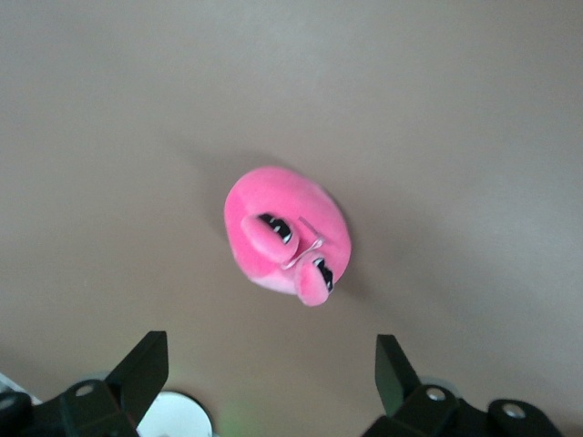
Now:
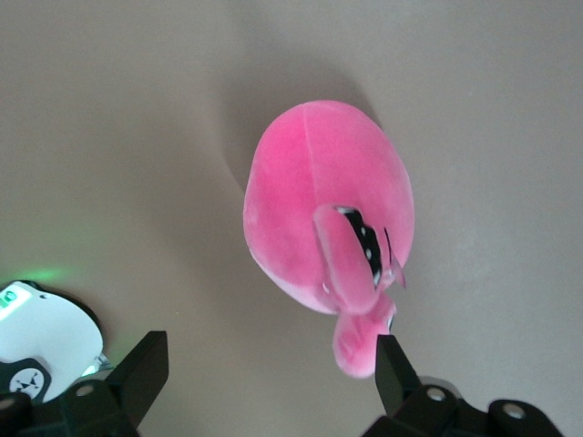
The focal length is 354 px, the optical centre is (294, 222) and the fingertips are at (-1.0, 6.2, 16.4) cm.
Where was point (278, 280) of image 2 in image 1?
[263, 281]
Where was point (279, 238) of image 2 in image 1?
[248, 253]
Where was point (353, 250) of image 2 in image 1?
[264, 229]
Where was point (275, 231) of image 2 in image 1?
[245, 251]
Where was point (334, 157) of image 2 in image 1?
[258, 194]
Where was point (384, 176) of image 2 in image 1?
[290, 190]
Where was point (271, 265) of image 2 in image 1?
[254, 273]
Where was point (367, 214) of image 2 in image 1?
[281, 214]
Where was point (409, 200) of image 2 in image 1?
[319, 197]
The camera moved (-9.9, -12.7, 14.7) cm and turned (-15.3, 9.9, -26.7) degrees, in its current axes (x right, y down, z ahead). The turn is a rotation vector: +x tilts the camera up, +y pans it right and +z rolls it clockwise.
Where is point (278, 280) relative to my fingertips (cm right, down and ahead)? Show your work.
Match in image 1: (263, 281)
Lens distortion: small
With the camera's turn undone = (263, 281) rotated by (15.3, -9.9, 26.7) degrees = (200, 154)
Shift in y = 154 - 280 = -126 px
Pixels from centre = 154 - 222 = -68 px
Depth = (focal length * move down - pixels from centre * move ahead) / shift = (354 * (-12.7) - (-68) * 14.7) / (-126) = (-4495.8 - (-999.6)) / (-126) = -3496.2 / (-126) = 27.7 cm
Right of the camera = (x - centre x) * depth / focal length = (278 - 294) * 27.7 / 354 = -1.3 cm
Down from the camera = (y - centre y) * depth / focal length = (280 - 222) * 27.7 / 354 = 4.5 cm
From the fingertips = (right, down, depth) - fingertips = (-1.3, 4.5, 27.7) - (-1.0, 6.2, 16.4) = (-0.3, -1.7, 11.3) cm
Between the fingers? no
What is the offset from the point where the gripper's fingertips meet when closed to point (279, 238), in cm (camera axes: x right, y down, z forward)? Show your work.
Match in image 1: (248, 253)
Lens distortion: small
With the camera's turn undone = (248, 253) rotated by (15.3, -9.9, 26.7) degrees = (197, 120)
Shift in y = 120 - 238 = -118 px
Pixels from centre = 120 - 222 = -102 px
Depth = (focal length * move down - pixels from centre * move ahead) / shift = (354 * (-12.7) - (-102) * 14.7) / (-118) = (-4495.8 - (-1499.4)) / (-118) = -2996.4 / (-118) = 25.4 cm
Right of the camera = (x - centre x) * depth / focal length = (279 - 294) * 25.4 / 354 = -1.1 cm
Down from the camera = (y - centre y) * depth / focal length = (238 - 222) * 25.4 / 354 = 1.1 cm
From the fingertips = (right, down, depth) - fingertips = (-1.1, 1.1, 25.4) - (-1.0, 6.2, 16.4) = (-0.1, -5.1, 9.0) cm
Between the fingers? no
